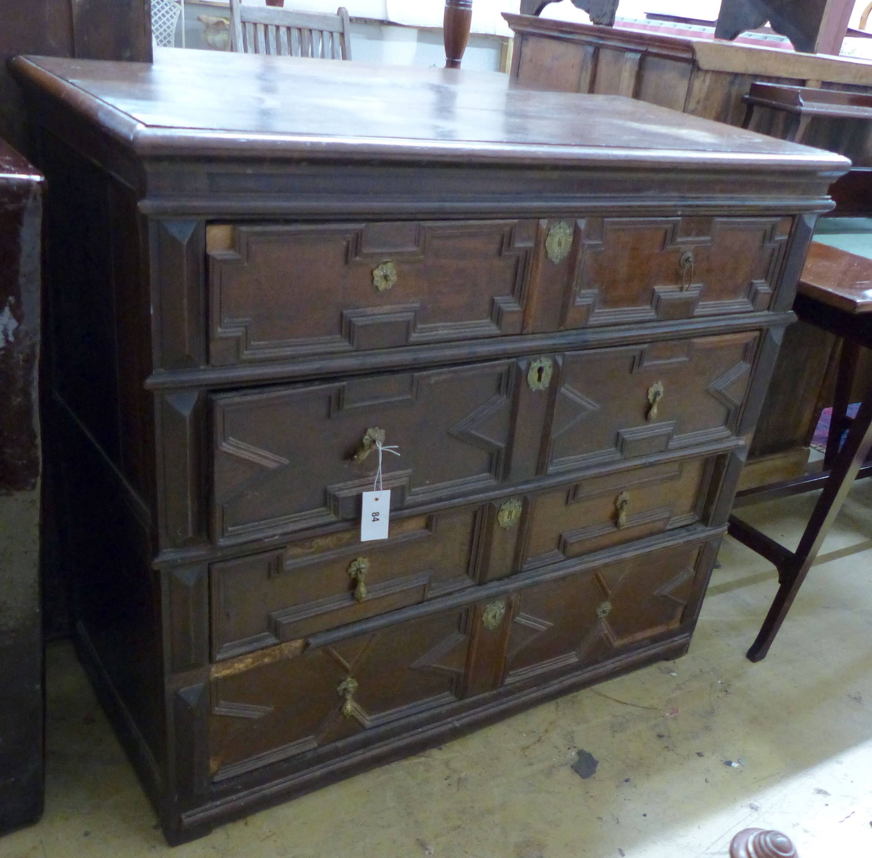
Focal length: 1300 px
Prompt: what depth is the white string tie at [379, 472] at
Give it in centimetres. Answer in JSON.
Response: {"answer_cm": 157.7}

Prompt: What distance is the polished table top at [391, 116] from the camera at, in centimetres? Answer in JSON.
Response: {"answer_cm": 154.7}

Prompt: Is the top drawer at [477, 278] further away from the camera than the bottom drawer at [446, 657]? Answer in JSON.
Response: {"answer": false}

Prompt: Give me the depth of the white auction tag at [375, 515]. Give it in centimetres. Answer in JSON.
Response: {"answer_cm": 159.2}

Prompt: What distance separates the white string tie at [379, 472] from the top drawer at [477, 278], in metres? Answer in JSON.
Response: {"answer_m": 0.261}

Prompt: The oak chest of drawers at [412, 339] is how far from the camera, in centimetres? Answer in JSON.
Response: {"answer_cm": 151.8}

